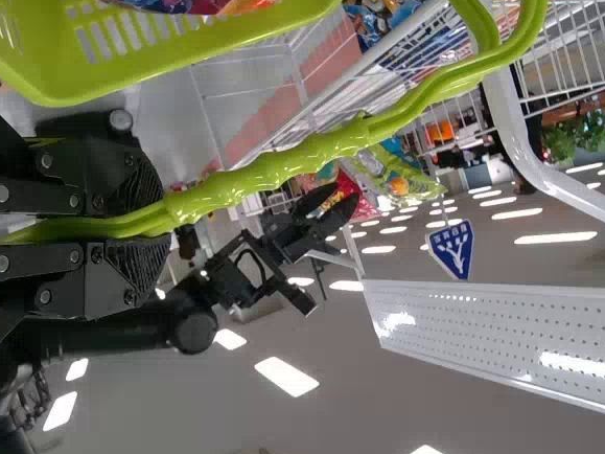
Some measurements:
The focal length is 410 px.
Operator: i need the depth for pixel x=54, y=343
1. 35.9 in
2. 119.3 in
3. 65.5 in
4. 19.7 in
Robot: 4
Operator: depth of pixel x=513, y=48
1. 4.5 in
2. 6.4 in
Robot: 2
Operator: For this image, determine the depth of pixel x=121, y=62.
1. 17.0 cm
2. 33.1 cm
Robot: 2
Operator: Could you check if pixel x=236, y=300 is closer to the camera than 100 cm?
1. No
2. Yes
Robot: 2
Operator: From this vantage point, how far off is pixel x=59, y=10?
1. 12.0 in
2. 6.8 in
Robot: 1
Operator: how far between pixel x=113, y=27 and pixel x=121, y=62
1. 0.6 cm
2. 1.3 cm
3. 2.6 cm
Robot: 3
